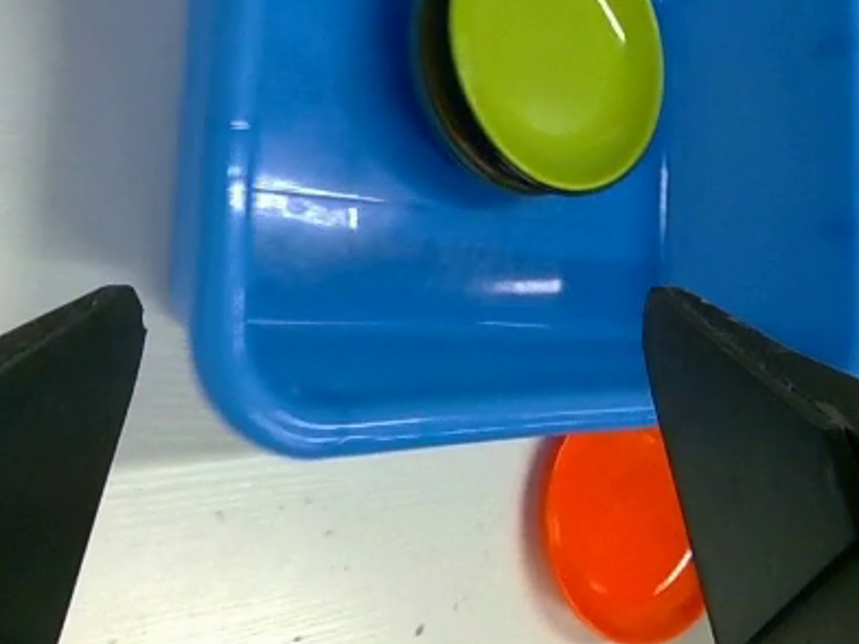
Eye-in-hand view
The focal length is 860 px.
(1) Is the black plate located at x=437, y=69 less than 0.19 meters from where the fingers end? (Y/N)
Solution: N
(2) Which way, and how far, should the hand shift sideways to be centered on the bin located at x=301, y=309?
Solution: Left 0.058 meters
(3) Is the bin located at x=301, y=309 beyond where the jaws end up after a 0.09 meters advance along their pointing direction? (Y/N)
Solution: Y
